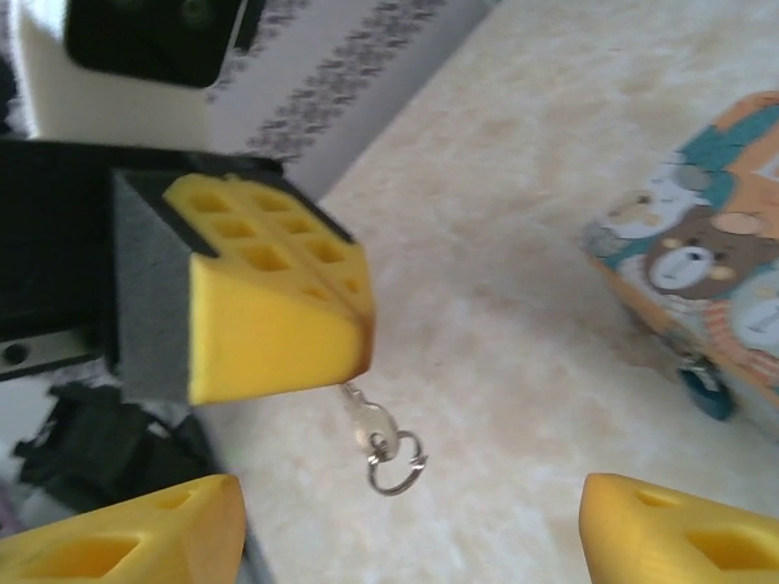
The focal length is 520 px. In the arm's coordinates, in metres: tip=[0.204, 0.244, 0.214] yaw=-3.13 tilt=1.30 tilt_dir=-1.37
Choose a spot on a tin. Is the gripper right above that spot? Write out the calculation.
Tin: at (725, 267)
Going straight down, the gripper lands: below the picture
Error right in the picture ≈ 0.084 m
Error up in the picture ≈ 0.131 m
Picture right, in the arm's axes = (cos(yaw), sin(yaw)) = (cos(-3.13), sin(-3.13)) = (-1.000, -0.012)
Picture up, in the arm's axes = (-sin(yaw), cos(yaw)) = (0.012, -1.000)
Move = error right × picture right + error up × picture up = 0.084 × (-1.000, -0.012) + 0.131 × (0.012, -1.000) = (-0.082, -0.132) m
Goal = tip + move = (0.204, 0.244) + (-0.082, -0.132) = (0.122, 0.112) m
Length of the move = √((-0.082)² + (-0.132)²) = 0.155 m
Lined up (within 0.02 m)? 0.155 ≥ 0.02, so no
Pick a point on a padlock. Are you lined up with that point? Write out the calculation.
Padlock: at (705, 386)
Going straight down, the gripper lands: below the picture
Error right in the picture ≈ 0.055 m
Error up in the picture ≈ 0.106 m
Picture right, in the arm's axes = (cos(yaw), sin(yaw)) = (cos(-3.13), sin(-3.13)) = (-1.000, -0.012)
Picture up, in the arm's axes = (-sin(yaw), cos(yaw)) = (0.012, -1.000)
Move = error right × picture right + error up × picture up = 0.055 × (-1.000, -0.012) + 0.106 × (0.012, -1.000) = (-0.054, -0.107) m
Goal = tip + move = (0.204, 0.244) + (-0.054, -0.107) = (0.150, 0.137) m
Length of the move = √((-0.054)² + (-0.107)²) = 0.120 m
Lined up (within 0.02 m)? 0.120 ≥ 0.02, so no
